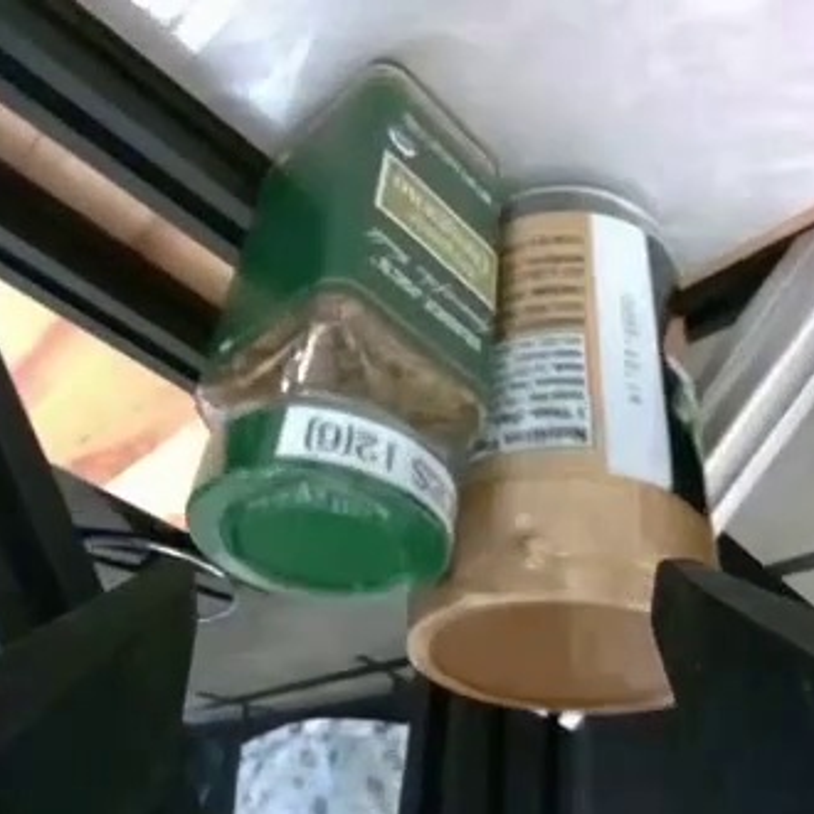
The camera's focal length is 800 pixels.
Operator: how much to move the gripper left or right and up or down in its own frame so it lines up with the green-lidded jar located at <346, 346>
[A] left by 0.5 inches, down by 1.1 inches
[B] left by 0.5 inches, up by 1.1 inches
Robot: [B]
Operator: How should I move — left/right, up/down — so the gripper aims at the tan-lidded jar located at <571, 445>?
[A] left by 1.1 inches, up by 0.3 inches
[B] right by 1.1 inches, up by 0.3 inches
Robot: [B]
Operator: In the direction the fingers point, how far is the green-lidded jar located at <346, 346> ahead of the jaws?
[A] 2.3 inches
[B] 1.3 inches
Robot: [B]
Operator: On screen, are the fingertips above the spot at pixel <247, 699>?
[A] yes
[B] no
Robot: [A]
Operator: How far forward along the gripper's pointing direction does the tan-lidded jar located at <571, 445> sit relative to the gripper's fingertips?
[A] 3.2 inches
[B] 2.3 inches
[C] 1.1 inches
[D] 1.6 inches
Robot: [D]
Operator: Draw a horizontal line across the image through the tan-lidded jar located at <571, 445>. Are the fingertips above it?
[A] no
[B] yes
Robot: [A]
